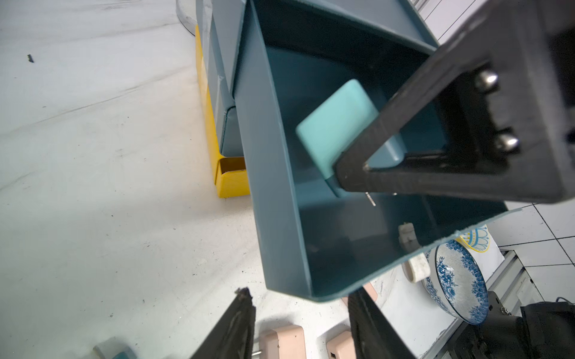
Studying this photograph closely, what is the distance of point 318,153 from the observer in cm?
10.7

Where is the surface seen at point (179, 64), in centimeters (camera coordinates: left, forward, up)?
(18.5, 32.4, 17.4)

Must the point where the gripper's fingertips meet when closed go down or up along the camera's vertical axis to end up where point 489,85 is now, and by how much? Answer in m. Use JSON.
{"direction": "up", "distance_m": 0.078}

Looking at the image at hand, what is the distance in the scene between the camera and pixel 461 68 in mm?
62

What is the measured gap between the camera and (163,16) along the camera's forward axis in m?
0.35

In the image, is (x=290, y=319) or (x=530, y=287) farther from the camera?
(x=530, y=287)

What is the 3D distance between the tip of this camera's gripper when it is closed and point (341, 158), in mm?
64

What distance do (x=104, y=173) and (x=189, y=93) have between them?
0.15 m

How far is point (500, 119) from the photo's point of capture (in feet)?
0.20

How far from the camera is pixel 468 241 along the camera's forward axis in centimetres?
43.1

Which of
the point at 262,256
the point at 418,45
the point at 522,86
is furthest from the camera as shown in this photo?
the point at 418,45

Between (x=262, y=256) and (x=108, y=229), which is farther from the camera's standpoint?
(x=108, y=229)

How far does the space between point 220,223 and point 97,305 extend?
0.12 m

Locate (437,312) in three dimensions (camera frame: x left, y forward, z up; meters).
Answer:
(-0.251, 0.353, -0.218)

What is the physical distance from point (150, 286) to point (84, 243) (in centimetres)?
7.3

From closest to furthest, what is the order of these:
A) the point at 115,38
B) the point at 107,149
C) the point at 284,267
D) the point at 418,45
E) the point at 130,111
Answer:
1. the point at 284,267
2. the point at 418,45
3. the point at 107,149
4. the point at 130,111
5. the point at 115,38

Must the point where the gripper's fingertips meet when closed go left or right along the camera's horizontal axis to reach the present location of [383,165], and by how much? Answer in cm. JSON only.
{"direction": "right", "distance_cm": 4.2}

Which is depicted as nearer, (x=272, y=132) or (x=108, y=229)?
(x=272, y=132)

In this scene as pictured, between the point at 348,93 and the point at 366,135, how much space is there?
30 mm

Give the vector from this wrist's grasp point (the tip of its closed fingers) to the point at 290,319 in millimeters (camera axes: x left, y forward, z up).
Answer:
(6, 151, -110)

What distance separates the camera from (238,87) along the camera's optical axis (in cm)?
12.2

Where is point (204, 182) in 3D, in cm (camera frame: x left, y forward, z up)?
(12.0, 26.6, -0.3)

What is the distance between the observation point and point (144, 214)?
0.737 feet

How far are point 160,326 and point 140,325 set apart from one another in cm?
1.7

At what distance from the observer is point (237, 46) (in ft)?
0.35

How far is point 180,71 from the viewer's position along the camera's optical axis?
31.8 cm

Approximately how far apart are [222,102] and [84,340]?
223 mm
